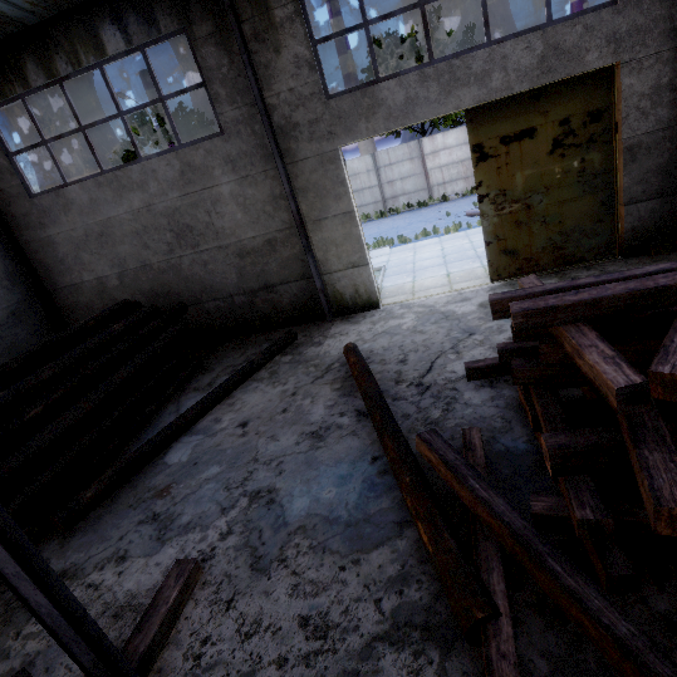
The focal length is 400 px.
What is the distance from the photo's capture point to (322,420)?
645cm

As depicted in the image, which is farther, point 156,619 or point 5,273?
point 5,273

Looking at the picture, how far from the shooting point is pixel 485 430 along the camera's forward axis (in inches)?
202

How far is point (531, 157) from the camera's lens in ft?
26.9

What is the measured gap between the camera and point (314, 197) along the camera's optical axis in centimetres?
921

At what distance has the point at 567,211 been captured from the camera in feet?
28.0

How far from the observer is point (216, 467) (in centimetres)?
615

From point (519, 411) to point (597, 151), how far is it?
248 inches

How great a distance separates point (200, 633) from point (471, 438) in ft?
10.9

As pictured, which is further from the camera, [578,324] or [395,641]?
[578,324]

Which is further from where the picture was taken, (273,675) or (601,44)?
(601,44)

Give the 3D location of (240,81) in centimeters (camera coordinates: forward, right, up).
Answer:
(841, -205, 546)

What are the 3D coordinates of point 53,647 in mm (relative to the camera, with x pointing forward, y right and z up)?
(4287, -2817, -3058)

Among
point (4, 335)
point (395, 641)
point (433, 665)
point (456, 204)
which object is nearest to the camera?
point (433, 665)

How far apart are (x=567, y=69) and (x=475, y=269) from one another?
4.99 m

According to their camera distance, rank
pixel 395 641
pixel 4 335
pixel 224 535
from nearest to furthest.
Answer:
pixel 395 641 < pixel 224 535 < pixel 4 335

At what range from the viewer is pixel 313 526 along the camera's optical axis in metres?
4.60

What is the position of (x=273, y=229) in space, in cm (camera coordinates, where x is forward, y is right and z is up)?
(972, -155, 267)

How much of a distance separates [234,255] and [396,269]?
18.1ft

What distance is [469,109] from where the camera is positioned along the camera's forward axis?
803cm

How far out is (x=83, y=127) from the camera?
376 inches

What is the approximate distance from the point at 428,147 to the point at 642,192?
687 inches

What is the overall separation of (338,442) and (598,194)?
7.67m
